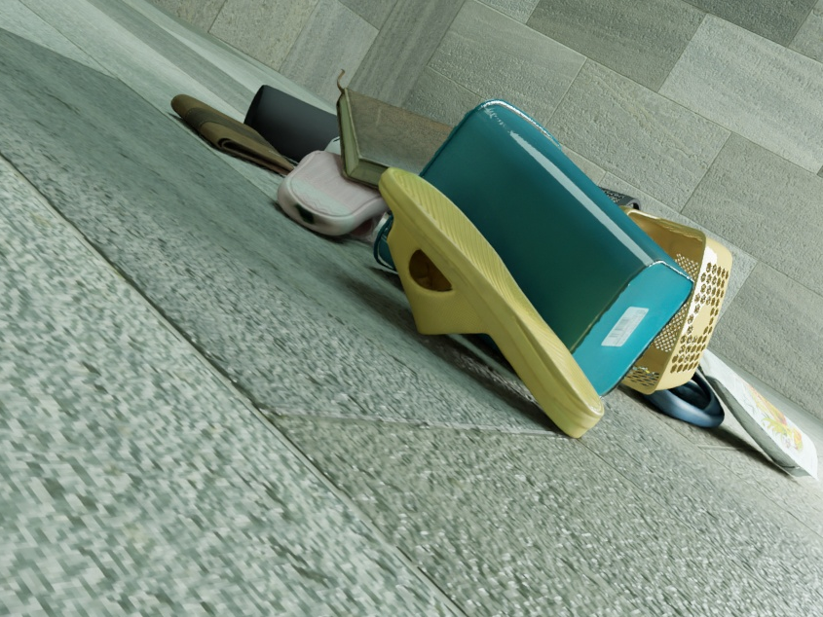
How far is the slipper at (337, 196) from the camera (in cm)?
91.9
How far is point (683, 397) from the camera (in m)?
1.081
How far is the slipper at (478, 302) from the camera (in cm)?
70.0
